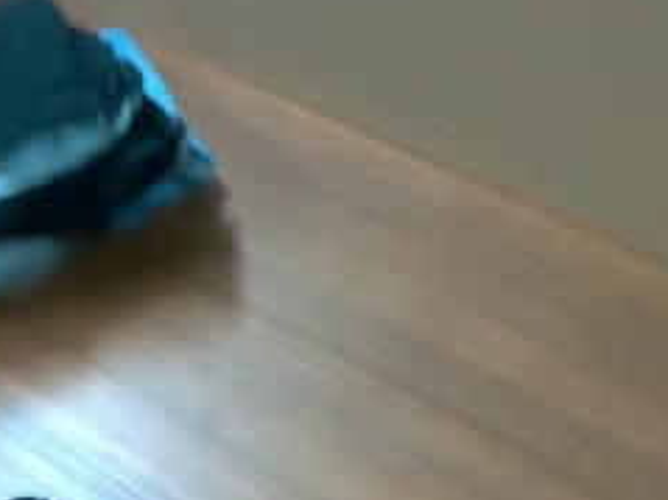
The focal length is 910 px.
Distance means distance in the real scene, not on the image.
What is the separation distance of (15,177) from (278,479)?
257 mm

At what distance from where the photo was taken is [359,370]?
0.639 meters

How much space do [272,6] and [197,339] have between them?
322mm

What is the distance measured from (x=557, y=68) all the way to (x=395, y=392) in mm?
268

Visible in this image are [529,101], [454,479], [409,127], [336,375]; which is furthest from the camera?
[409,127]

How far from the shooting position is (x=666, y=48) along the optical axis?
0.597 m

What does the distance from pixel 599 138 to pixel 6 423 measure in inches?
17.88

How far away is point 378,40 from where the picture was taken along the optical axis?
764 mm

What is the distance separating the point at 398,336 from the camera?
2.166 ft

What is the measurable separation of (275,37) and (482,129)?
220 mm

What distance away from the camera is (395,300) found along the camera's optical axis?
68.7 cm

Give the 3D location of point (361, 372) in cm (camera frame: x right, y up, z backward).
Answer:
(2.2, -8.5, -63.7)

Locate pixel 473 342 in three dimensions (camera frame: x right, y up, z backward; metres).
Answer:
(0.102, -0.067, -0.654)

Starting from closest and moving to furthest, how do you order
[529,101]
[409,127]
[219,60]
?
[529,101] < [409,127] < [219,60]

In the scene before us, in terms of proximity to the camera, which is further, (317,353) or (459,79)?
(459,79)

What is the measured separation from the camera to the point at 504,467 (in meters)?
0.576

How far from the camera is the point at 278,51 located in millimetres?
851

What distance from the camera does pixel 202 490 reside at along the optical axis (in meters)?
0.573

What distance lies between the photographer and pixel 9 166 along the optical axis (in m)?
0.629

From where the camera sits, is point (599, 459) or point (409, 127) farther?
point (409, 127)

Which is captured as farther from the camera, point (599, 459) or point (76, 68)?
point (76, 68)

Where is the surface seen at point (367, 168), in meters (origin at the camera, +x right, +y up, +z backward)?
(0.032, 0.072, -0.807)

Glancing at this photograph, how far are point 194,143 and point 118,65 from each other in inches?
3.65
